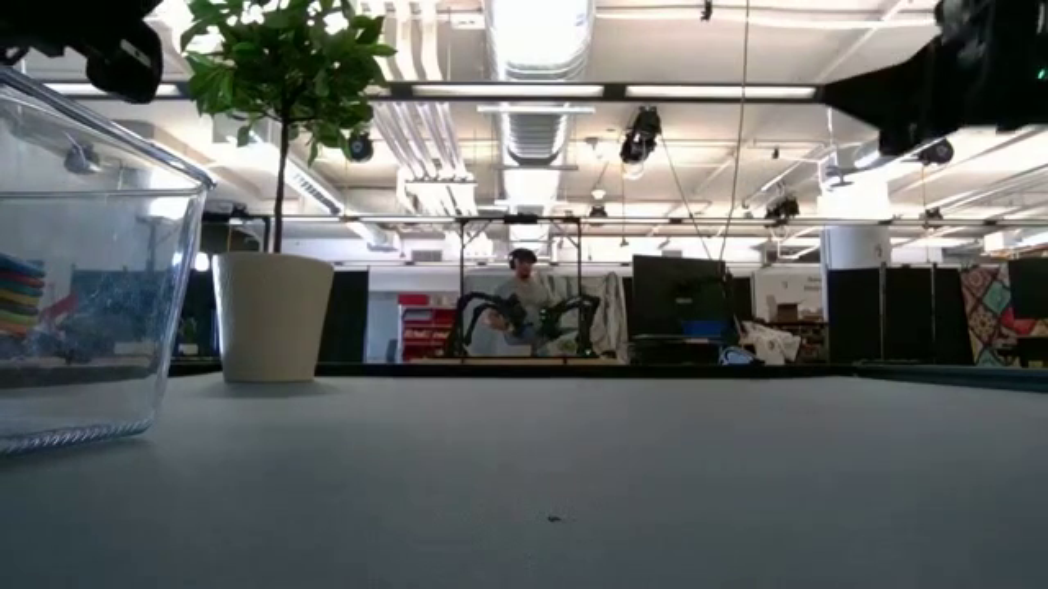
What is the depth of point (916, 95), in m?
0.402
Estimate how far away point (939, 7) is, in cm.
42.9
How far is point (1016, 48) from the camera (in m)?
0.326
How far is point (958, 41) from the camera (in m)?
0.420
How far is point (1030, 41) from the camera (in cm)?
32.4
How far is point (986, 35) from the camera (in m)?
0.383
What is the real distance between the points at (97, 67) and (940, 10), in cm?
66.4
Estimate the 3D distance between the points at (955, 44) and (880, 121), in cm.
8.0
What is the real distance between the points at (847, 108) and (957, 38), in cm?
9.4
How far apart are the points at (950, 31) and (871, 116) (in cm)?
8.8
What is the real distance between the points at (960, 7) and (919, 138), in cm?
10.3
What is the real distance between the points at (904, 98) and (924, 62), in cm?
2.7
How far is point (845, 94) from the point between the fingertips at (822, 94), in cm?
1.8
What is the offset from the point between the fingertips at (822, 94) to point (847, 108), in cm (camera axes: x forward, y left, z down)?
-0.1, -1.9, 1.2
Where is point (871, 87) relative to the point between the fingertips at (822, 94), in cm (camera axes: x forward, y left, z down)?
-2.2, -2.6, 0.3
